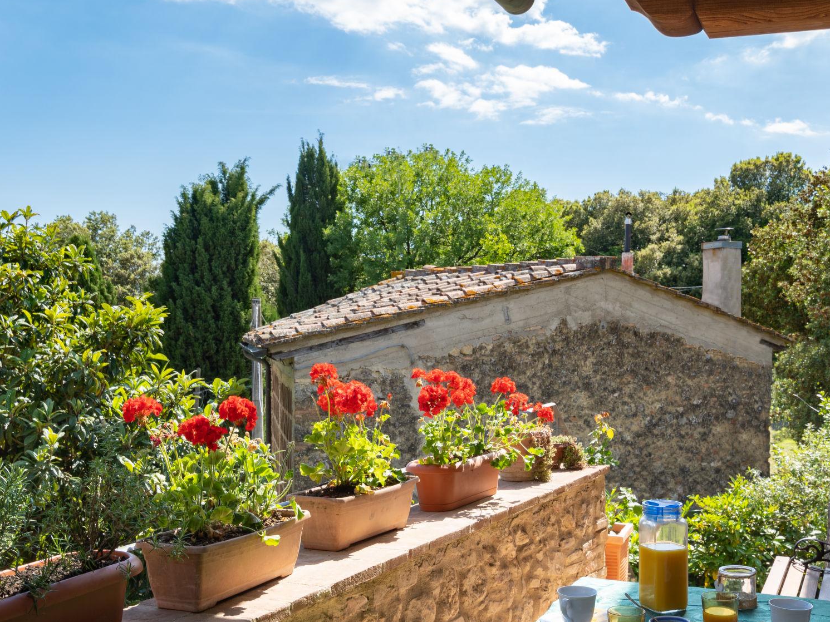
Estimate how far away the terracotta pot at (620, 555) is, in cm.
523.8
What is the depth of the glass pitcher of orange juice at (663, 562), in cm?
251.0
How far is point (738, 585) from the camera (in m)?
2.543
